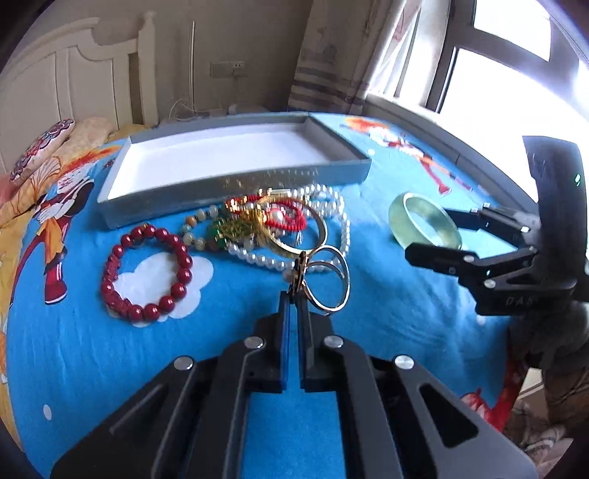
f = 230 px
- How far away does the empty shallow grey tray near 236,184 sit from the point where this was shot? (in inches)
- 7.4 inches.
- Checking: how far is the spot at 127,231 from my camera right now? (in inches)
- 6.4 inches.
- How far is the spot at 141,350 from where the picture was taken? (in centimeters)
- 10.4 centimeters.
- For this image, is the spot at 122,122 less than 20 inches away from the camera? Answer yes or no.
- No.
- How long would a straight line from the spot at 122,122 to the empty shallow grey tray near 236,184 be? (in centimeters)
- 101.9 centimeters.
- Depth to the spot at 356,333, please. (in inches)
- 5.3 inches.
